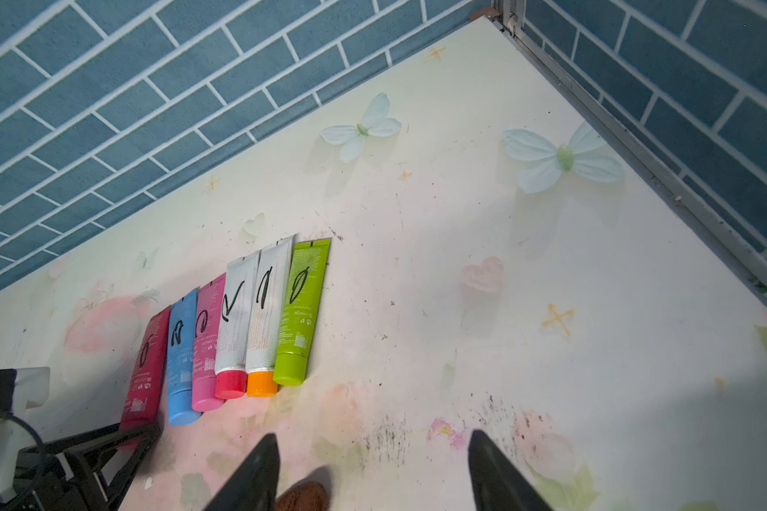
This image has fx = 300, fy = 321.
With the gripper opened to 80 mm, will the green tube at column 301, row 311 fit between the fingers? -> yes
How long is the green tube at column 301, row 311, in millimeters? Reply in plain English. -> The maximum extent of the green tube at column 301, row 311 is roughly 153 mm.
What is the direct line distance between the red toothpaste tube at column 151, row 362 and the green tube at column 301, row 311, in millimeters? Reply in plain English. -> The Euclidean distance from the red toothpaste tube at column 151, row 362 to the green tube at column 301, row 311 measures 203 mm.
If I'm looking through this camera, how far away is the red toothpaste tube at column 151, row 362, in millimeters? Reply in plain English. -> In camera coordinates, the red toothpaste tube at column 151, row 362 has a depth of 351 mm.
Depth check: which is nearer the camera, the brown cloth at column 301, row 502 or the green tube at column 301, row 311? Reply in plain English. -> When the brown cloth at column 301, row 502 and the green tube at column 301, row 311 are compared by distance to the camera, the closer is the brown cloth.
